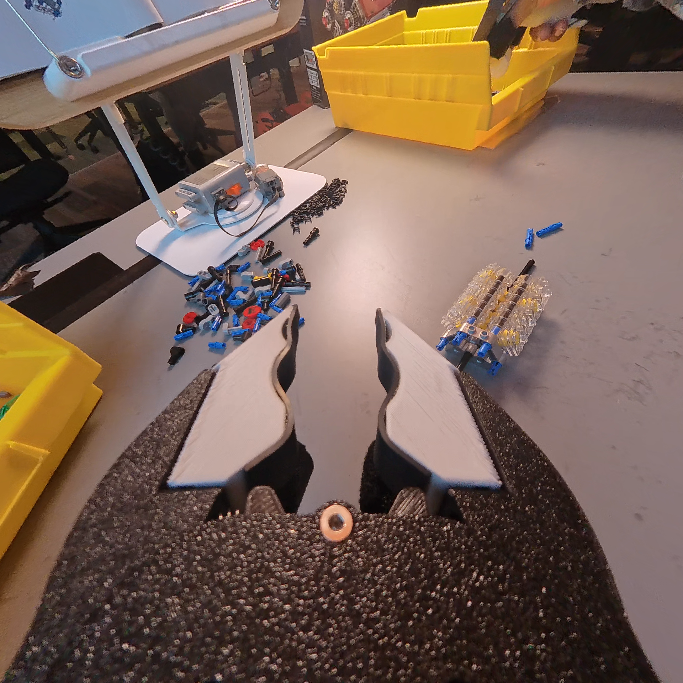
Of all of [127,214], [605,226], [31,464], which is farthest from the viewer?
[127,214]

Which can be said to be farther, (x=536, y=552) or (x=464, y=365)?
(x=464, y=365)

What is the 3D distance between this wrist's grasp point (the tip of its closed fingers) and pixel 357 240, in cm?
17.5

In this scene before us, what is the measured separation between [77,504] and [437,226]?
0.364 meters

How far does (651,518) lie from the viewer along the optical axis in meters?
0.135

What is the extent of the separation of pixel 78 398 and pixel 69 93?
0.209 metres

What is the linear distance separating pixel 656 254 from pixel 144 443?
349mm

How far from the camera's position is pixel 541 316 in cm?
21.0

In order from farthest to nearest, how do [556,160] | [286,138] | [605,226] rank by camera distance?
[286,138], [556,160], [605,226]

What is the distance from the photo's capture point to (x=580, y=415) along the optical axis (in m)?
0.167

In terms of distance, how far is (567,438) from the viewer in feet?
0.527

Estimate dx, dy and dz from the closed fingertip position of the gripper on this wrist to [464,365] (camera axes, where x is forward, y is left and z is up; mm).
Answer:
(37, -81, -30)

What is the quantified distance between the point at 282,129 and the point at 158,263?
386mm

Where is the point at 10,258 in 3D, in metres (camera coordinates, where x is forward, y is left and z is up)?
(1.853, 2.143, 0.535)

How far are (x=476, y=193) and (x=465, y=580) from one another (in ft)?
1.190

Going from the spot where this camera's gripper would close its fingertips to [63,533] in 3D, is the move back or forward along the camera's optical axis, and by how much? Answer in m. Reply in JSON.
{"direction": "forward", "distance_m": 0.020}

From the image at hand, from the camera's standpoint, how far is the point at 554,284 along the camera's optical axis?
226mm

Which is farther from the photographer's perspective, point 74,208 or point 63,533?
point 74,208

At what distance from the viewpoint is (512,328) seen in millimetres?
179

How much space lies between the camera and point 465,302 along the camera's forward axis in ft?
0.652

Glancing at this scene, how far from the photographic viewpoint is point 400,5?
1.688 feet

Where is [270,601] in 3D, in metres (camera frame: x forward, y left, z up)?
(0.043, 0.011, -0.039)

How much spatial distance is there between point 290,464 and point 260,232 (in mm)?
314

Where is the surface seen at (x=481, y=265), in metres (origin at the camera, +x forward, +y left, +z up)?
(0.251, -0.122, 0.066)

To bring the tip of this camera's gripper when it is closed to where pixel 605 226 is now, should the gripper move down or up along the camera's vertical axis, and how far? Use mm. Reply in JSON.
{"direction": "up", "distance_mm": 87}

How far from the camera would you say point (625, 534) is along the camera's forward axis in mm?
133
